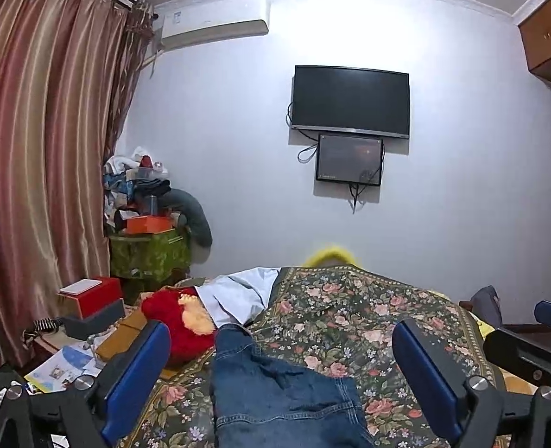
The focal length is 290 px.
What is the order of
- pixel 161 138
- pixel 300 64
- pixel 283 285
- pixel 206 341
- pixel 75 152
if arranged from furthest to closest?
pixel 161 138 → pixel 300 64 → pixel 75 152 → pixel 283 285 → pixel 206 341

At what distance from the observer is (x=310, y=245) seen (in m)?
1.87

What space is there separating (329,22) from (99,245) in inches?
86.15

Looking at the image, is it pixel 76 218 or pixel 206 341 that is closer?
pixel 206 341

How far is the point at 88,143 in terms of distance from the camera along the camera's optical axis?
1.56 metres

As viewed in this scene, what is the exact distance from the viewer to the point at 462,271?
1630 mm

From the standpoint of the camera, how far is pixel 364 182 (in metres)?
1.66

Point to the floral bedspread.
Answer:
(373, 316)

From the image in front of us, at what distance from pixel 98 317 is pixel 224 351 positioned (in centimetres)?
78.8

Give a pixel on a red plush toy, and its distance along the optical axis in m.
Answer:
(183, 321), 0.716 m

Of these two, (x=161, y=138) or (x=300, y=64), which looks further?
(x=161, y=138)

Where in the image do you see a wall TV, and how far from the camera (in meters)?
(350, 100), 1.620 meters

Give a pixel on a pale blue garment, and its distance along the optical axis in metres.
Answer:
(233, 293), 0.931 metres

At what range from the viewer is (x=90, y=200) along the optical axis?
1.58 m

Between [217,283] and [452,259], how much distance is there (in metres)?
1.55

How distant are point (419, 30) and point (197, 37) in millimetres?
1649

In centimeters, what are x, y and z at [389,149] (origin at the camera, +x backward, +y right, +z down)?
(-166.4, 71.8, -48.1)

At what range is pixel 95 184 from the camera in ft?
5.31

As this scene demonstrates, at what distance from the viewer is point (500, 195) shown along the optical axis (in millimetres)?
1498

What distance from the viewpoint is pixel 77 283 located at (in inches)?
40.22

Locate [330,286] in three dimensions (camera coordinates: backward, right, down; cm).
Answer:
(-101.9, 20.2, 22.8)

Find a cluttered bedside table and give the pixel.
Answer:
[85,340]
